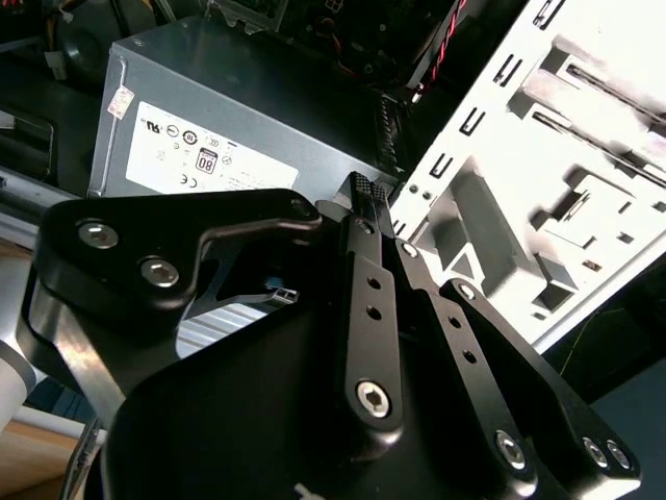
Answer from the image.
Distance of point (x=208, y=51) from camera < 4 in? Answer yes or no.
no
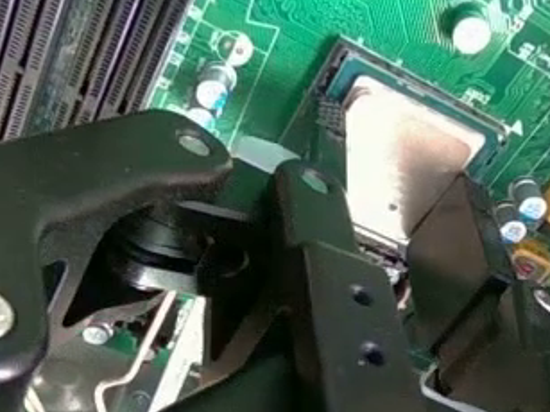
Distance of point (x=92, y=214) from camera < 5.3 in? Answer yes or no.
yes
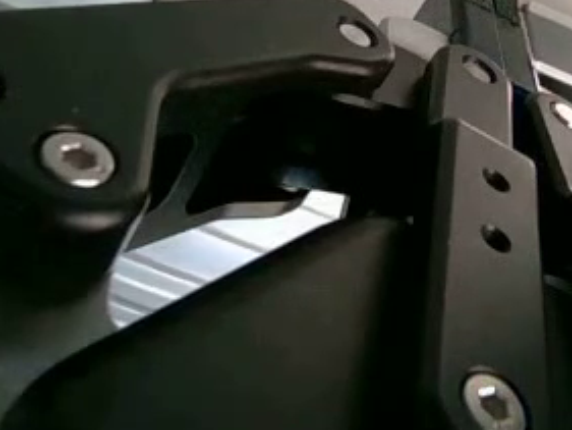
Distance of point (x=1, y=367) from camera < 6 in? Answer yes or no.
yes
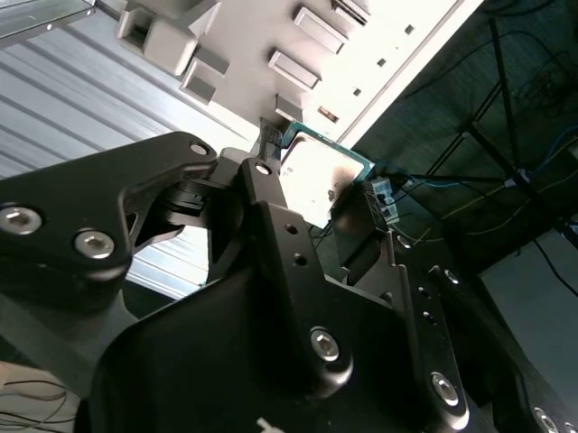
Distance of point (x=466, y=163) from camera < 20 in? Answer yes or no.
no
